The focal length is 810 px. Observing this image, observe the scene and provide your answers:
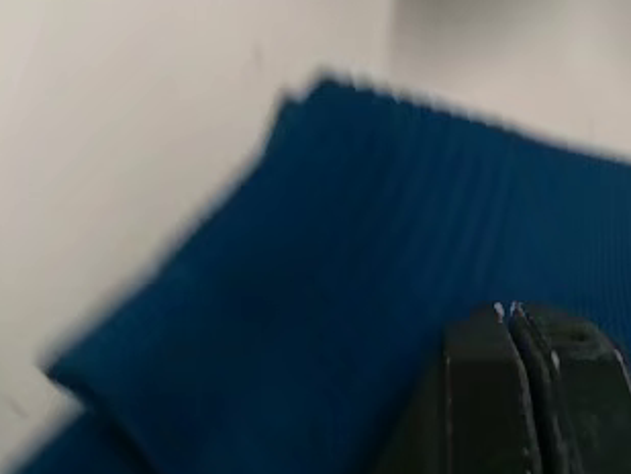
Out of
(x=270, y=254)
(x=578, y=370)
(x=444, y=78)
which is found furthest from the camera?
(x=444, y=78)

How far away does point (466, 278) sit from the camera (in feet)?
0.354

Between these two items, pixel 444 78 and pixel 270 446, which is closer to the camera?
pixel 270 446

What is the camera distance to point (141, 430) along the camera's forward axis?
3.52 inches

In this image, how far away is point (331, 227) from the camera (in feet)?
0.360

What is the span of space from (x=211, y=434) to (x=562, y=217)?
0.208ft

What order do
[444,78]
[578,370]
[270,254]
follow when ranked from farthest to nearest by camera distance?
[444,78]
[270,254]
[578,370]

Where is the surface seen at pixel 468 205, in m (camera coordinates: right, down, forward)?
(0.023, -0.005, 0.117)

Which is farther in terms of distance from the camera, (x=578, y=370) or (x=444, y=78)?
(x=444, y=78)

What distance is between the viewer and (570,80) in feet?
0.516

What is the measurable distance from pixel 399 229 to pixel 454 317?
0.015m

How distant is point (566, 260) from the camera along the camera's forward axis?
0.115m

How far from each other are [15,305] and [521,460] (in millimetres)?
92

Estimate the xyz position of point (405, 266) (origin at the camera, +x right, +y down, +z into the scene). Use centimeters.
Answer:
(1.2, 0.4, 10.7)

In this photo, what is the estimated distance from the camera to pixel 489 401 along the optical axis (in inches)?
2.64

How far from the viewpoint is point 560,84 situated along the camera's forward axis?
15.6 cm

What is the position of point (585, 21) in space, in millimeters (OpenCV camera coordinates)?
(58, -46, 167)

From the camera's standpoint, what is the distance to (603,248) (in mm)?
118

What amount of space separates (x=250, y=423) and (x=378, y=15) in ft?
0.335

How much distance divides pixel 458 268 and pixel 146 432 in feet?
0.149

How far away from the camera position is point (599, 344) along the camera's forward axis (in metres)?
0.074

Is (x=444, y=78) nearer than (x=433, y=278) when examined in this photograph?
No
